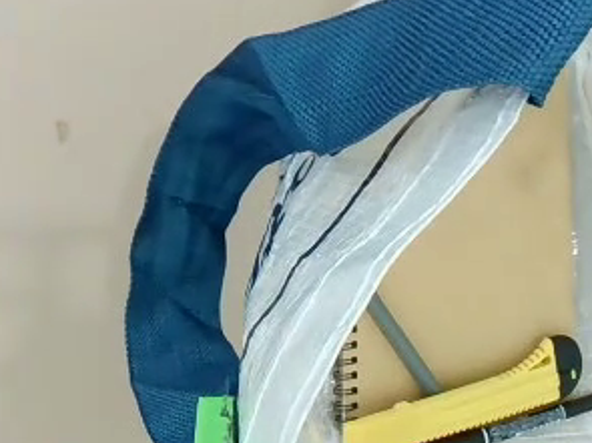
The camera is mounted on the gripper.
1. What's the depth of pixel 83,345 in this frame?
37.8 centimeters
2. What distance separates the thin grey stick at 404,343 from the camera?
37.5 centimeters
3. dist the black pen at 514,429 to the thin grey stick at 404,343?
8.0 centimeters
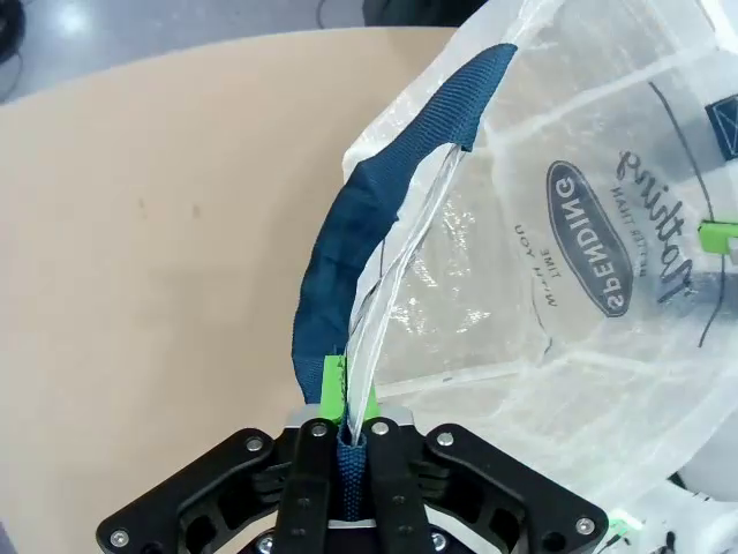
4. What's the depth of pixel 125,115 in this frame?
36.4 centimeters
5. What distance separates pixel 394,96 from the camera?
41.9 centimeters
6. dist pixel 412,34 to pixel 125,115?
33.5 centimeters
